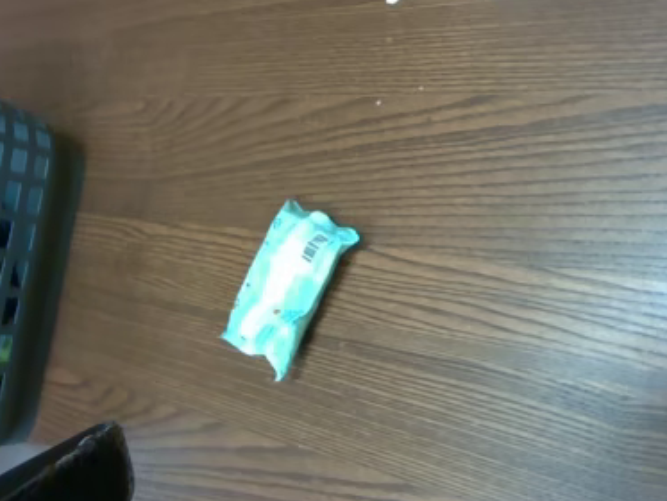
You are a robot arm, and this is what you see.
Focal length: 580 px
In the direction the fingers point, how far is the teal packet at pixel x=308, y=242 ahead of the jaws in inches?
12.9 inches
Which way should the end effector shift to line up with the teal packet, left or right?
left
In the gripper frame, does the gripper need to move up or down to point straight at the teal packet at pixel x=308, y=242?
down
